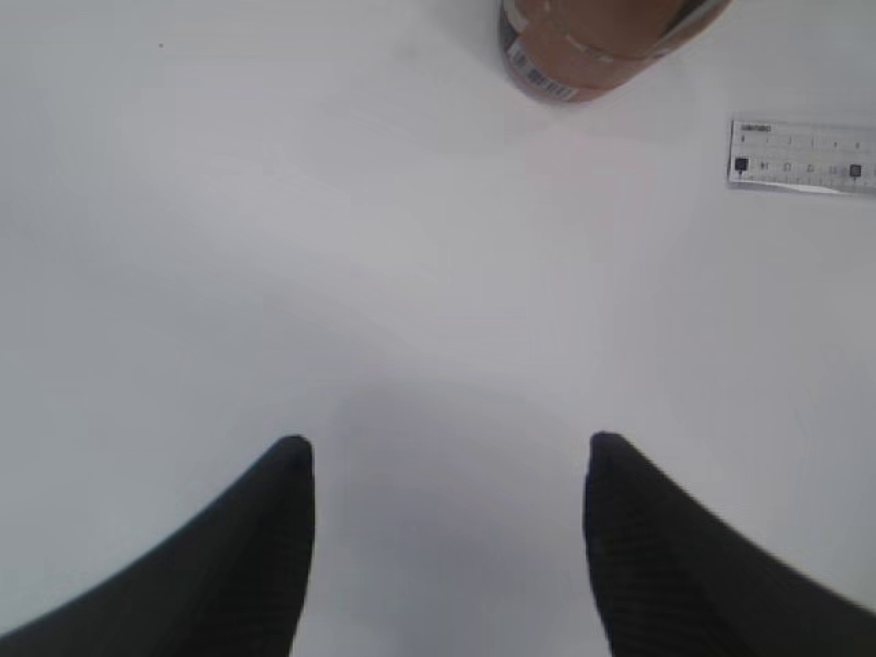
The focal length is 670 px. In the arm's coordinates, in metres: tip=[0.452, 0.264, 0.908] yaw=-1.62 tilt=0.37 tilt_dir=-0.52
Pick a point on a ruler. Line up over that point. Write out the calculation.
Ruler: pixel (816, 158)
Spot straight below the gripper: (381, 371)
Offset right in the picture ≈ 0.183 m
Offset up in the picture ≈ 0.089 m
Picture right, in the arm's axes = (cos(yaw), sin(yaw)) = (cos(-1.62), sin(-1.62)) = (-0.049, -0.999)
Picture up, in the arm's axes = (-sin(yaw), cos(yaw)) = (0.999, -0.049)
Move = offset right · picture right + offset up · picture up = 0.183 · (-0.049, -0.999) + 0.089 · (0.999, -0.049) = (0.080, -0.187) m
Target = tip + move = (0.452, 0.264) + (0.080, -0.187) = (0.532, 0.077) m
Distance to move = √(0.080² + (-0.187)²) = 0.203 m
Lined up before the move (within 0.02 m)? 0.203 ≥ 0.02, so no
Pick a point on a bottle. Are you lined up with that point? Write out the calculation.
Bottle: pixel (572, 51)
Spot straight below the gripper: (381, 371)
Offset right in the picture ≈ 0.055 m
Offset up in the picture ≈ 0.109 m
Picture right, in the arm's axes = (cos(yaw), sin(yaw)) = (cos(-1.62), sin(-1.62)) = (-0.049, -0.999)
Picture up, in the arm's axes = (-sin(yaw), cos(yaw)) = (0.999, -0.049)
Move = offset right · picture right + offset up · picture up = 0.055 · (-0.049, -0.999) + 0.109 · (0.999, -0.049) = (0.106, -0.060) m
Target = tip + move = (0.452, 0.264) + (0.106, -0.060) = (0.558, 0.204) m
Distance to move = √(0.106² + (-0.060)²) = 0.122 m
Lined up (within 0.02 m)? 0.122 ≥ 0.02, so no
